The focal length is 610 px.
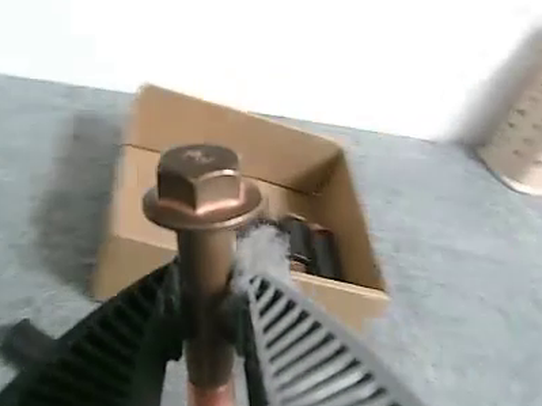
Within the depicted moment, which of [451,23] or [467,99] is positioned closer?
[451,23]

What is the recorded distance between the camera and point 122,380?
94 mm

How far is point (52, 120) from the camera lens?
420mm

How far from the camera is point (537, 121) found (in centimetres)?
61.3

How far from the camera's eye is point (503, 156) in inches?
25.30

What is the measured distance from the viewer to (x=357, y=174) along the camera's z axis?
21.38 inches

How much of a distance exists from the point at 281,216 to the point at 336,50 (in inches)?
6.64

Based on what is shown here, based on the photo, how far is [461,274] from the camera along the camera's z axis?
1.576 feet

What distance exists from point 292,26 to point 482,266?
0.24m

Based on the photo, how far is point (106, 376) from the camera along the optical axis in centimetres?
9.4

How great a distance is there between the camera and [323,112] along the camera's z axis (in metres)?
0.56

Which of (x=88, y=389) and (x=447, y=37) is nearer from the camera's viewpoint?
(x=88, y=389)

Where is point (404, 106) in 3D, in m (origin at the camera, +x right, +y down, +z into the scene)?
(0.127, -0.092, 0.597)

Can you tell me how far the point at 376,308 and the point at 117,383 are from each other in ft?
0.83

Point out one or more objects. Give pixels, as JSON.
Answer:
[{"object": "copper-coloured bolt", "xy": [201, 203]}]

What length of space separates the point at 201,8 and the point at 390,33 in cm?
17.3

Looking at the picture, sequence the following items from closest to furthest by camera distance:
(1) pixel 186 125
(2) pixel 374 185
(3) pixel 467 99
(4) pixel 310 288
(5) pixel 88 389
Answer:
(5) pixel 88 389, (4) pixel 310 288, (1) pixel 186 125, (2) pixel 374 185, (3) pixel 467 99

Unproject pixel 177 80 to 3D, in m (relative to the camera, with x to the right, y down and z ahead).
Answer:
(-0.076, -0.099, 0.488)
